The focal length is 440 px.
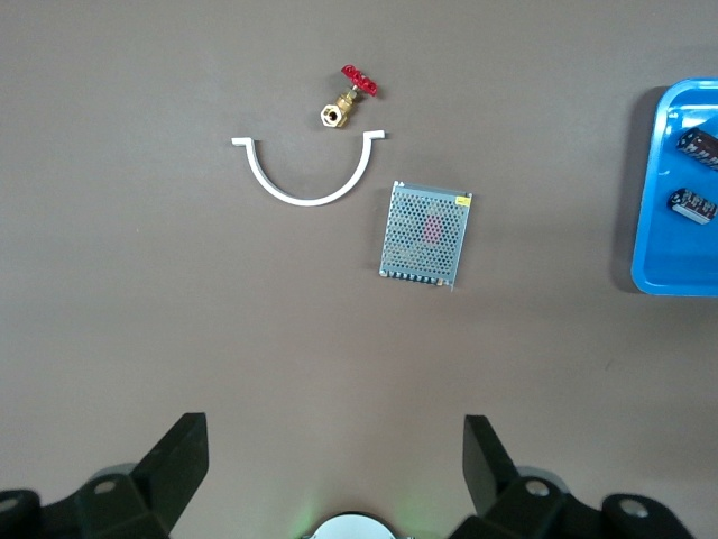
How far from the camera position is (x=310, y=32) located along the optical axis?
0.549m

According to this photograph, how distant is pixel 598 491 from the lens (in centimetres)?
66.7

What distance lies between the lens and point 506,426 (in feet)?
2.143

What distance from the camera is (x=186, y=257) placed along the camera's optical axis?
62.7cm

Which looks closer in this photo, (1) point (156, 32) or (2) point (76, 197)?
(1) point (156, 32)

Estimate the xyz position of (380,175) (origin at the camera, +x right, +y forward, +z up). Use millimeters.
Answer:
(24, 583, 132)

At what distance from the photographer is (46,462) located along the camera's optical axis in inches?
28.43

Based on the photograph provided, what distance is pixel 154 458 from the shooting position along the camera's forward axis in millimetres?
118

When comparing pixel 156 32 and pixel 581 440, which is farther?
pixel 581 440

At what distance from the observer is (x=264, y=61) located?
56.1 centimetres

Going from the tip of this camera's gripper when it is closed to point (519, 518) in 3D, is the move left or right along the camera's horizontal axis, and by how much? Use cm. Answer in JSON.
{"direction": "right", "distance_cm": 4.4}

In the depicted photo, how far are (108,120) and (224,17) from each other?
213 millimetres

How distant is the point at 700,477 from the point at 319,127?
76.1cm

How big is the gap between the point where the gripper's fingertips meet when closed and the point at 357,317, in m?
0.466

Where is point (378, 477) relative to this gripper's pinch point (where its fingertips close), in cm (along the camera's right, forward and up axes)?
(3.6, 52.3, -26.1)

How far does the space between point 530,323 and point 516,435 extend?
177 mm

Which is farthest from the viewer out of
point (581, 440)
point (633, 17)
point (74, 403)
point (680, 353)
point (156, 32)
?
point (74, 403)

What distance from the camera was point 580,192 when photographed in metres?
0.572

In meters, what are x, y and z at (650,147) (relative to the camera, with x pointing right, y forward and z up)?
(0.352, 0.527, 0.155)

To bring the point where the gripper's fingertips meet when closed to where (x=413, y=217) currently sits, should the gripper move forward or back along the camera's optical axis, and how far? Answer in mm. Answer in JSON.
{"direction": "forward", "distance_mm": 393}

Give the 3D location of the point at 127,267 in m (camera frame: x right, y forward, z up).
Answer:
(-0.347, 0.637, 0.009)

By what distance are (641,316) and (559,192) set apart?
0.213 meters

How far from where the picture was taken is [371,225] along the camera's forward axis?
0.599 meters

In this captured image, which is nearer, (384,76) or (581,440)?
(384,76)

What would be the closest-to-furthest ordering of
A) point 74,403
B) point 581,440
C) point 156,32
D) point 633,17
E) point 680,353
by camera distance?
point 633,17 → point 156,32 → point 680,353 → point 581,440 → point 74,403

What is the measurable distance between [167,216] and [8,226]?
244 mm

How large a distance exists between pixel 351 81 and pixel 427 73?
9.8cm
